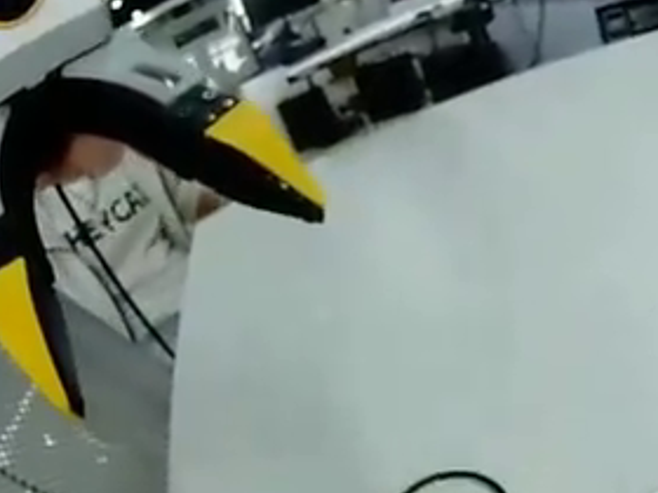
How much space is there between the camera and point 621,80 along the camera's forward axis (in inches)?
16.69

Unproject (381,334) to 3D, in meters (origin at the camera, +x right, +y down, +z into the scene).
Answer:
(0.025, 0.042, 0.234)

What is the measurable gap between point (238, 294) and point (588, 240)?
0.751 ft

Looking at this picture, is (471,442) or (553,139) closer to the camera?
(471,442)

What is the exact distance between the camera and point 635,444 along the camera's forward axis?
124 mm

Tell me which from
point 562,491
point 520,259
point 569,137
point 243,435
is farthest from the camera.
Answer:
point 569,137

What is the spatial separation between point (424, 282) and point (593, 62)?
0.457m

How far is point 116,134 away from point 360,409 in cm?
14.9

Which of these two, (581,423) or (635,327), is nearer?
(581,423)

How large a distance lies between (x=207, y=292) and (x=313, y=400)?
0.595 feet

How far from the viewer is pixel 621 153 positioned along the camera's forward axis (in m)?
0.289

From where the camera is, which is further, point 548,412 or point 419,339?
point 419,339

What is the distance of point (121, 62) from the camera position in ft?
0.586

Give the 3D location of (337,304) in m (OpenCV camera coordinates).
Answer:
(0.004, 0.032, 0.275)

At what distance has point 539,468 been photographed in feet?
0.444

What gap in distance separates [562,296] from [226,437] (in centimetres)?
16.6

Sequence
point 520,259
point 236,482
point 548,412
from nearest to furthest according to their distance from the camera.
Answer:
point 548,412 < point 236,482 < point 520,259

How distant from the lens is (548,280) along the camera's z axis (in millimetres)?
212

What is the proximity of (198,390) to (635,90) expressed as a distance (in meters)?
0.441

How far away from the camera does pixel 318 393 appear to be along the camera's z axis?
0.217m

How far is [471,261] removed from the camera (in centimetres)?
25.4

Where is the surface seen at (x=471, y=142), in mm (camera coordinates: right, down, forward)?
(122, -93, 418)

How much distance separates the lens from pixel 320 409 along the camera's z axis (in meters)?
0.206
